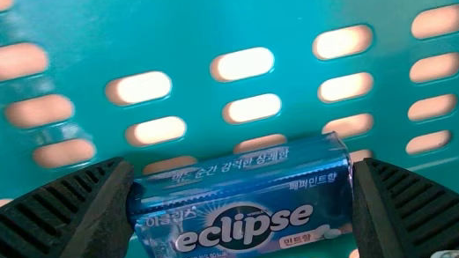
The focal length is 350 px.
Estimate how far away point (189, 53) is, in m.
0.12
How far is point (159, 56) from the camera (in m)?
0.12
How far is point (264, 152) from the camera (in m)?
0.13
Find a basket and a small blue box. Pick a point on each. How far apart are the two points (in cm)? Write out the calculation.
Basket: pixel (400, 41), depth ≈ 12.6 cm
Small blue box: pixel (231, 209), depth ≈ 11.4 cm
Offset in the image plane ≈ 8.5 cm
Depth offset = 12.6 - 11.4 = 1.2 cm
Total distance = sqrt(offset in the image plane^2 + depth offset^2) = sqrt(8.5^2 + 1.2^2) = 8.6 cm
